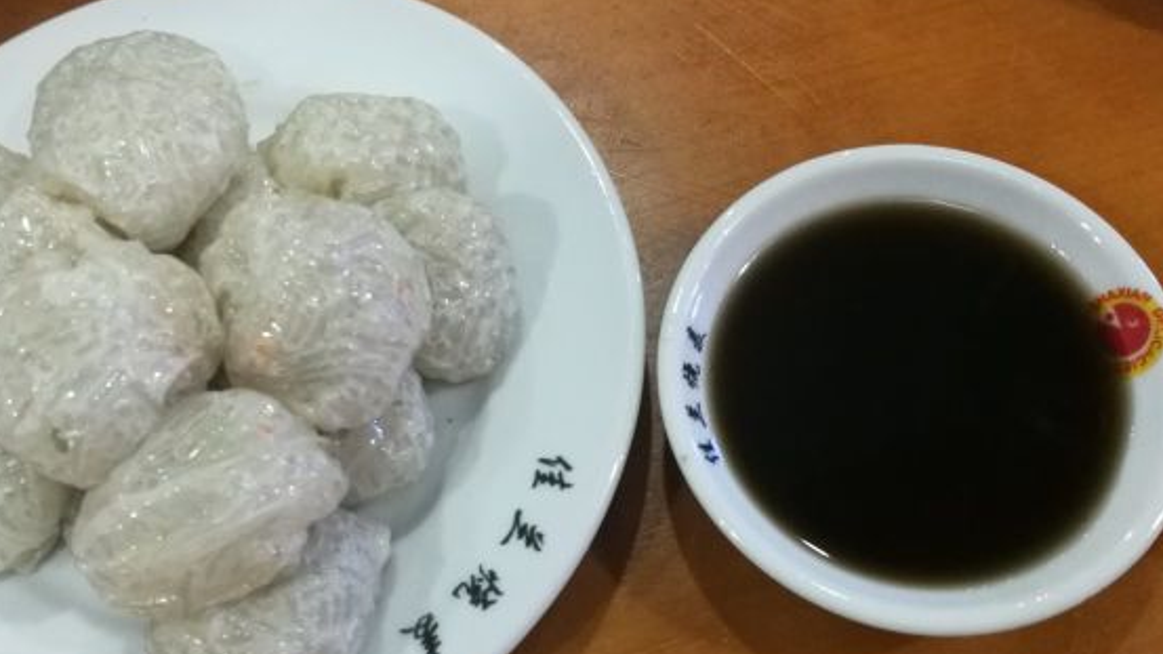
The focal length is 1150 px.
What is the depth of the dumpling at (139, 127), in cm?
27.3
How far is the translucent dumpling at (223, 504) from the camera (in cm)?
23.5
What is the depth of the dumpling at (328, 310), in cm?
24.7
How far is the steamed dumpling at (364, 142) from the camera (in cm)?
28.2
